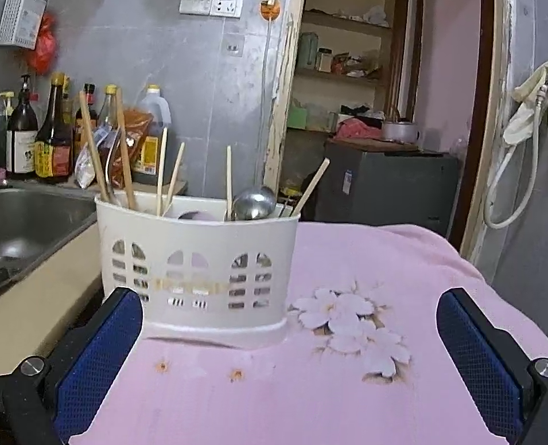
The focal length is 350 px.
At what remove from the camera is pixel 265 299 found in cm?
31.5

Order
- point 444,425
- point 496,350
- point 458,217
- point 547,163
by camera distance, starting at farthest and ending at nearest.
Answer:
point 458,217 → point 547,163 → point 444,425 → point 496,350

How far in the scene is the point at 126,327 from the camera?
0.100 metres

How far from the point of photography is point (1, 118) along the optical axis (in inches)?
27.03

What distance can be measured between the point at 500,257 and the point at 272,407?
114.6 cm

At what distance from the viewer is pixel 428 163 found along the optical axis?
1361 mm

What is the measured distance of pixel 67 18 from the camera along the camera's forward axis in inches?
30.85

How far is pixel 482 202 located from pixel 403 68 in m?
1.355

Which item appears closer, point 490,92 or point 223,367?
point 223,367

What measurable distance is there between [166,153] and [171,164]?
1.62 inches

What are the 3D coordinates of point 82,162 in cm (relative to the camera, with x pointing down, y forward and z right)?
(-13.3, 73.6, -45.3)

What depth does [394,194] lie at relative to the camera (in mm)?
1373

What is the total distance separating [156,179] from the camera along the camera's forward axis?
2.769ft

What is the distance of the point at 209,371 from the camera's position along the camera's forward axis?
0.919 feet

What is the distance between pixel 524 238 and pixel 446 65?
1.064 metres

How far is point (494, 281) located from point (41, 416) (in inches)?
52.67

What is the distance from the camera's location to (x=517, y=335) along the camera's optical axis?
0.348 metres

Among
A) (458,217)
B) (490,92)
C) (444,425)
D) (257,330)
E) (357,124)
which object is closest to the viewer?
(444,425)

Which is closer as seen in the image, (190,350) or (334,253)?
(190,350)

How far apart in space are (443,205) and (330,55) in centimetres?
125.4

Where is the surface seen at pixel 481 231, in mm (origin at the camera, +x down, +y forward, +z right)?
(44, 1046, 701)

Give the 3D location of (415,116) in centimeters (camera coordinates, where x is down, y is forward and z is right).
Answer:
(-63.0, 194.3, 85.7)

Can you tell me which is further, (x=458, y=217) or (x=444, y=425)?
(x=458, y=217)
